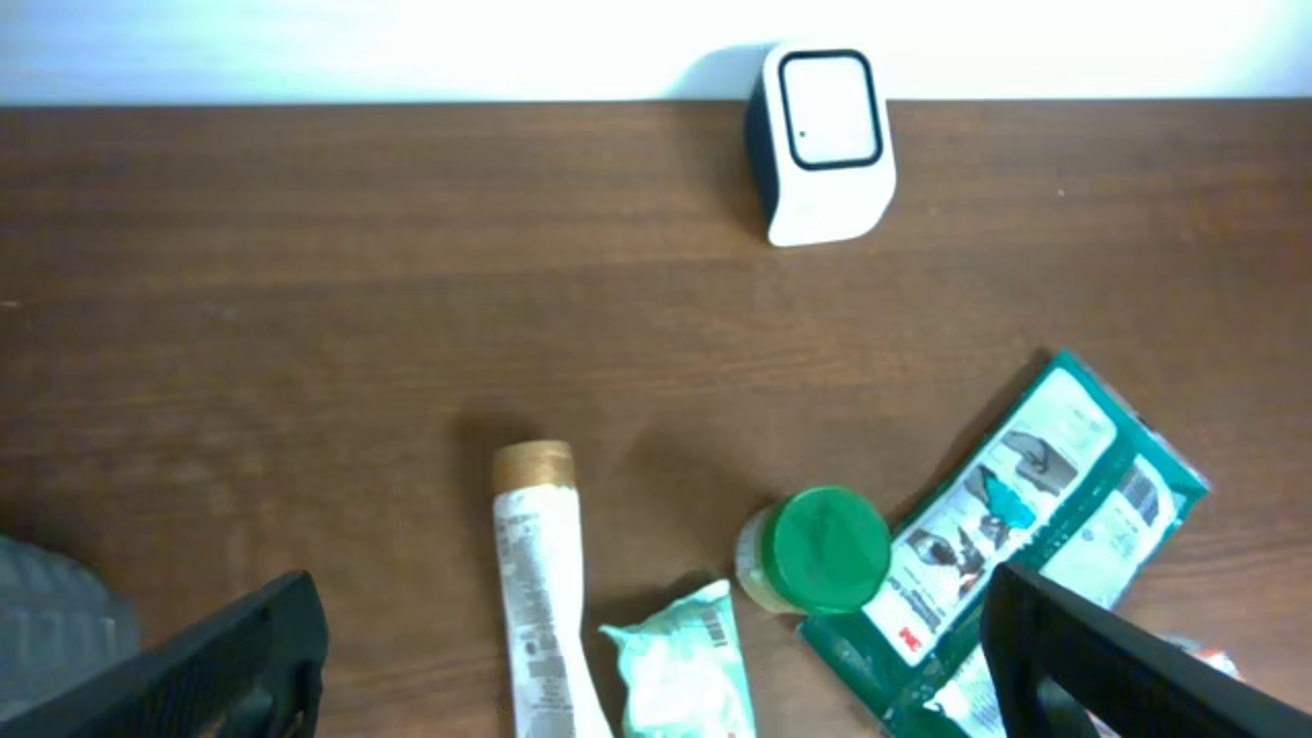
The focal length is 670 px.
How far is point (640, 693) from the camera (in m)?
0.360
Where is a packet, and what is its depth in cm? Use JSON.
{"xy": [681, 657], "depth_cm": 36.5}
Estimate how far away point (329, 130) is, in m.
0.490
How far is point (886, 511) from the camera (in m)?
0.452
